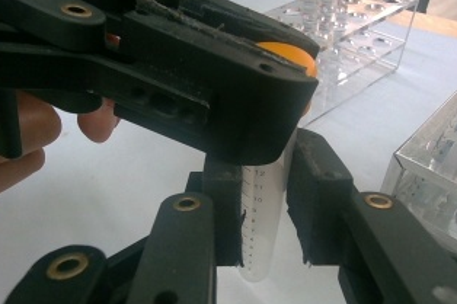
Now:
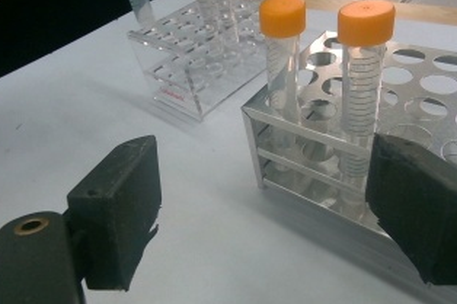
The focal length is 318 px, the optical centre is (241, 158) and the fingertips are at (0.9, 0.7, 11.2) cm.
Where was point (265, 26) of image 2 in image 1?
out of view
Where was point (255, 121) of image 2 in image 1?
[408, 172]
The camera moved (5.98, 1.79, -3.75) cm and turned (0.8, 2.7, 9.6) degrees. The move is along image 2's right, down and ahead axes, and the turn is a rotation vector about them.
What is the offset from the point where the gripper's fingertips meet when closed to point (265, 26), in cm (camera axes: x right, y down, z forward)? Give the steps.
In image 1: out of view, so can't triangulate
Depth ~ 14.1 cm
Right of the camera = (x - centre x) * depth / focal length = (265 - 241) * 14.1 / 318 = 1.1 cm
Down from the camera = (y - centre y) * depth / focal length = (26 - 158) * 14.1 / 318 = -5.9 cm
Offset = (right, down, depth) - fingertips = (1.1, -5.9, 14.1) - (0.9, 0.7, 11.2) = (0.2, -6.6, 2.9) cm
Between the fingers? no
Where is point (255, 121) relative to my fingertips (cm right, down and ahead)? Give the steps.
In image 1: (408, 172)
Lens distortion: small
With the camera's turn undone = (408, 172) rotated by (-0.8, -2.7, -9.6) degrees = (390, 150)
Disparity in x = 390 - 255 = 135 px
Pixels from centre = 390 - 241 = 149 px
Depth = (focal length * move right - pixels from centre * move ahead) / disparity = (318 * 5.98 - 149 * (-3.75)) / 135 = (1901.64 - (-558.75)) / 135 = 2460.39 / 135 = 18.2 cm
Right of the camera = (x - centre x) * depth / focal length = (255 - 241) * 18.2 / 318 = 0.8 cm
Down from the camera = (y - centre y) * depth / focal length = (121 - 158) * 18.2 / 318 = -2.1 cm
Offset = (right, down, depth) - fingertips = (0.8, -2.1, 18.2) - (0.9, 0.7, 11.2) = (-0.1, -2.8, 7.0) cm
Between the fingers? no
